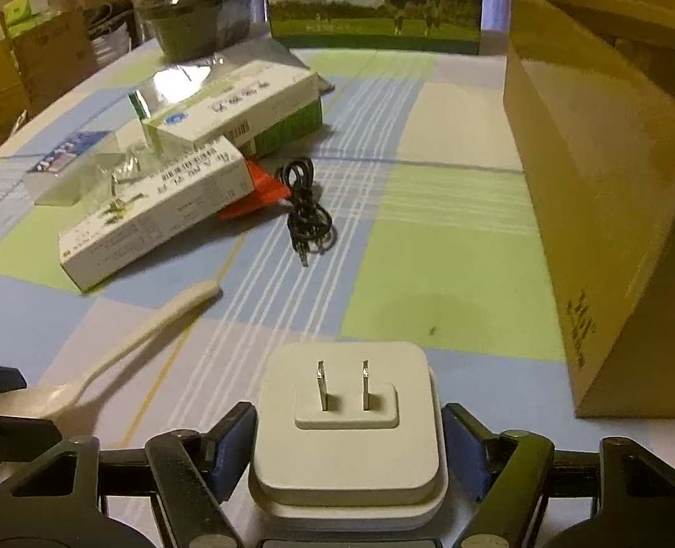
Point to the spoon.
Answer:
(144,337)

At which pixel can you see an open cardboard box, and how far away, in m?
[660, 181], 0.110 m

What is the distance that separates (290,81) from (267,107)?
0.031 meters

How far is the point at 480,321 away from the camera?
8.68 inches

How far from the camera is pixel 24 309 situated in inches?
9.74

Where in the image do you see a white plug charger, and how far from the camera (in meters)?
[349,430], 0.118 meters

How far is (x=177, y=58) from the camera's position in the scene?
578 mm

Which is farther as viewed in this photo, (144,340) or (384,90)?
(384,90)

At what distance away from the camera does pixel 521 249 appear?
25.8 centimetres

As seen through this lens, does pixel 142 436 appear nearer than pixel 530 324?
Yes

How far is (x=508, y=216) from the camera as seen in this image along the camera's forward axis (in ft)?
0.928

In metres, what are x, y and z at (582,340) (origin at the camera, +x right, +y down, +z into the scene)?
(0.102, 0.027, 0.175)

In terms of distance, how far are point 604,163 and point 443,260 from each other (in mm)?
114

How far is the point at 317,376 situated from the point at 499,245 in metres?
0.177

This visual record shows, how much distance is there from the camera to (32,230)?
12.42 inches

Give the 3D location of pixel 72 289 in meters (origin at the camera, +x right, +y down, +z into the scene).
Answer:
(-0.165, 0.008, 0.258)

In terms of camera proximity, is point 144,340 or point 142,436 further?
point 144,340

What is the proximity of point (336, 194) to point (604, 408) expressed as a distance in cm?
21.1

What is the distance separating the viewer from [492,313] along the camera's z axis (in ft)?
0.731

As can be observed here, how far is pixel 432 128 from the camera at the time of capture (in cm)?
37.6
